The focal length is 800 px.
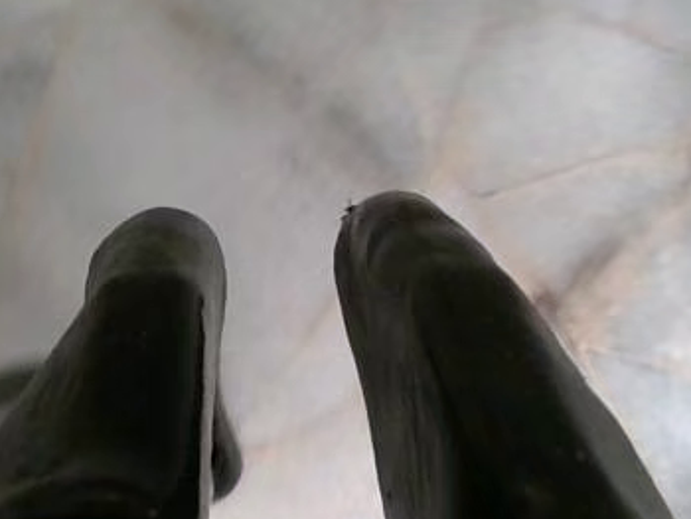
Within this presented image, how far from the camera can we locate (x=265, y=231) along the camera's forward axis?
2.003 ft

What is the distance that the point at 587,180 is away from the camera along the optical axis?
2.080 feet

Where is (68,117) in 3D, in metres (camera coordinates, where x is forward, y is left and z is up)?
(0.594, 0.211, 0.108)

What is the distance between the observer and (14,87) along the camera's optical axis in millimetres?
590

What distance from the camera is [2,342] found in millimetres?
596

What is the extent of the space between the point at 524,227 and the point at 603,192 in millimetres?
66

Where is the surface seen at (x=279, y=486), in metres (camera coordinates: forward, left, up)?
(0.617, 0.053, -0.180)

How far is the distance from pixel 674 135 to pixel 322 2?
0.941 feet

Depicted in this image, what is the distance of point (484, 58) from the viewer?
2.037 ft

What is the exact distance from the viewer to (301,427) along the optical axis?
0.618 meters

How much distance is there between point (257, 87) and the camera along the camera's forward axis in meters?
0.606

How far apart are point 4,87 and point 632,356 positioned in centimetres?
53.0

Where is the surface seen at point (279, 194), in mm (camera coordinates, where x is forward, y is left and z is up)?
(610, 52, 49)

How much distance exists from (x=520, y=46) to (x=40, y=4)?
1.190ft

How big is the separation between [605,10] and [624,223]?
0.161 meters

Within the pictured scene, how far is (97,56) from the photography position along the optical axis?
59.4 cm

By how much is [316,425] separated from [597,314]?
23.6 cm

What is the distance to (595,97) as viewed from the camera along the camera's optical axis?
0.631 metres
